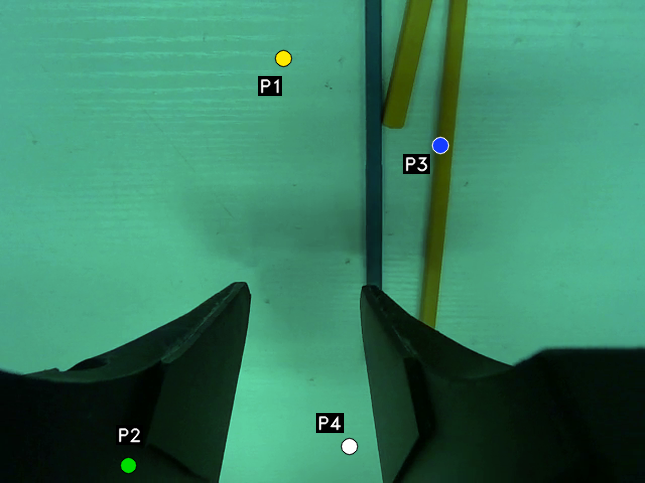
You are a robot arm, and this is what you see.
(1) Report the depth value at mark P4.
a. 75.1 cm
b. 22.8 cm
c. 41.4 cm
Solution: b. 22.8 cm
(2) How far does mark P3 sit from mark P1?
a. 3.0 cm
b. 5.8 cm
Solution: b. 5.8 cm
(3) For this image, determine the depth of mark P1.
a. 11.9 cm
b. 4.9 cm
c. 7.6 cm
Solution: a. 11.9 cm
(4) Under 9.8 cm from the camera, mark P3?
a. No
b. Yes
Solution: a. No
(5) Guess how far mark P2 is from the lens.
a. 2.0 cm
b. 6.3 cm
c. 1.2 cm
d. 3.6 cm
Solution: b. 6.3 cm
